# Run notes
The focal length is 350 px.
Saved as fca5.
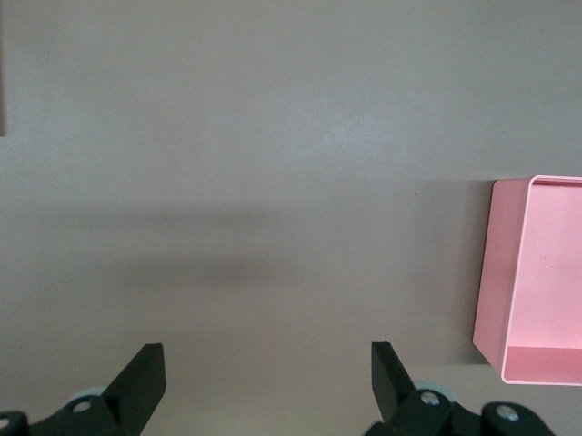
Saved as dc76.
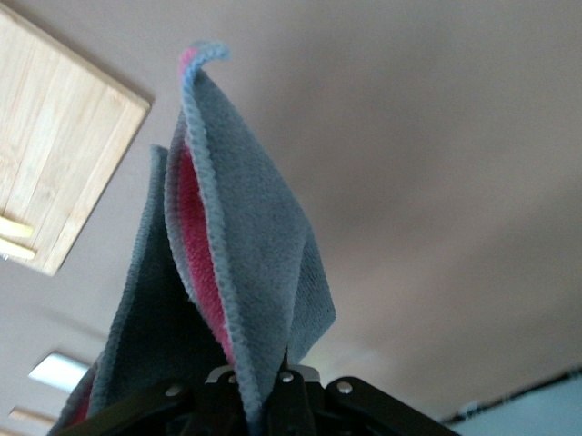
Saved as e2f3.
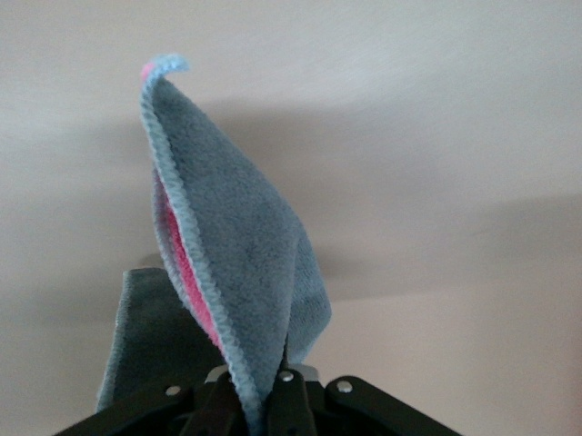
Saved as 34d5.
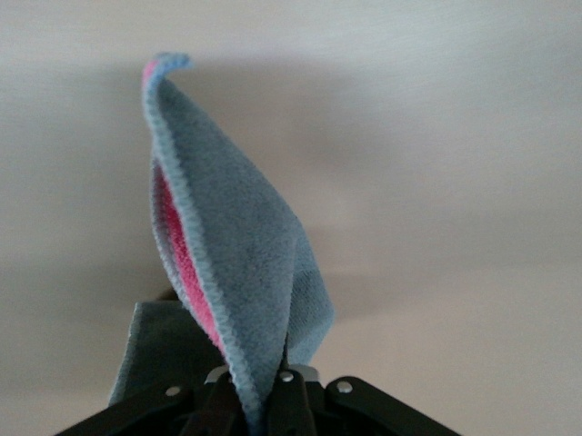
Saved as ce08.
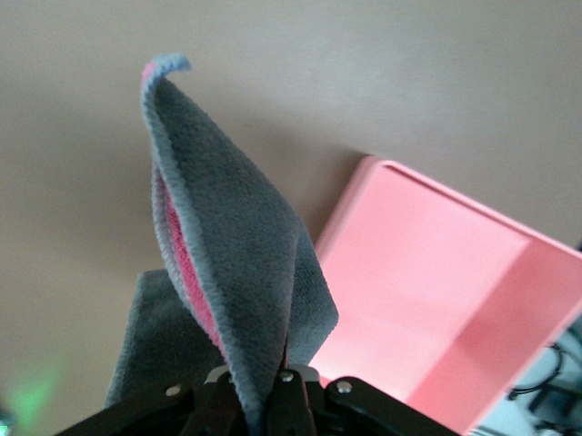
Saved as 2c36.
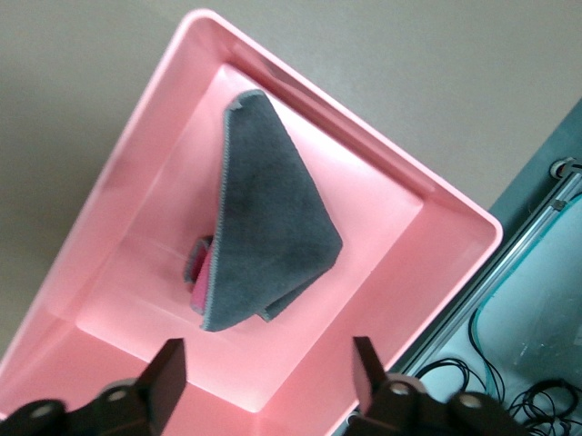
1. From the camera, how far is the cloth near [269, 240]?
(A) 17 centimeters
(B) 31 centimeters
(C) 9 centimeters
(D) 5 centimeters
(B) 31 centimeters
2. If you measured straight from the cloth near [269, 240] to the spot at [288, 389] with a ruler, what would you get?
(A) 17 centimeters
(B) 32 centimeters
(A) 17 centimeters
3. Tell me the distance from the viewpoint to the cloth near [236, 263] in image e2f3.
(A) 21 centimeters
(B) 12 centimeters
(B) 12 centimeters
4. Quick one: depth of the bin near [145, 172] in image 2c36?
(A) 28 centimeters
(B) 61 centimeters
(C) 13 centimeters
(A) 28 centimeters
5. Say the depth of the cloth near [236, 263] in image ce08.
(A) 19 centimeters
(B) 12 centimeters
(B) 12 centimeters
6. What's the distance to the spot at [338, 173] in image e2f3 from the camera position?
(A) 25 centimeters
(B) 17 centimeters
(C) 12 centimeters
(A) 25 centimeters
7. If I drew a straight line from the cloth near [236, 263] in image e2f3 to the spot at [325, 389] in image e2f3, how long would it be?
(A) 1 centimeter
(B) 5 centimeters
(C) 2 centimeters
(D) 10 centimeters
(B) 5 centimeters
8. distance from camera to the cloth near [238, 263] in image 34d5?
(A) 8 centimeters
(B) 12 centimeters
(B) 12 centimeters
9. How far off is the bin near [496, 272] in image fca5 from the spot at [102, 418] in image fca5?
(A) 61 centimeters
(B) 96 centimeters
(A) 61 centimeters
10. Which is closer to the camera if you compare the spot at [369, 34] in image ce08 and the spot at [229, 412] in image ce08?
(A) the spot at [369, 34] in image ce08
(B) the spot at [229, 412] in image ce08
(B) the spot at [229, 412] in image ce08
